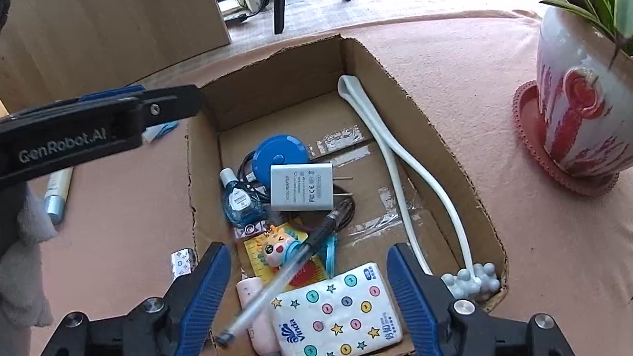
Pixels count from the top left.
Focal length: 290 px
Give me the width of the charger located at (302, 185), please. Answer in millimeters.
Close to 44 mm.
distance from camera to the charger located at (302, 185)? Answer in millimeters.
Somewhere near 205 mm.
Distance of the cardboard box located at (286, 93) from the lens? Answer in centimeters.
The cardboard box located at (286, 93) sits about 27.9 cm away.
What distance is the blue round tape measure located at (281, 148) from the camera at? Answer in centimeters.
The blue round tape measure located at (281, 148) sits about 23.9 cm away.
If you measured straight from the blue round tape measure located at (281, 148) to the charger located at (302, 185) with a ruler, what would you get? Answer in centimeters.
Approximately 4.7 cm.
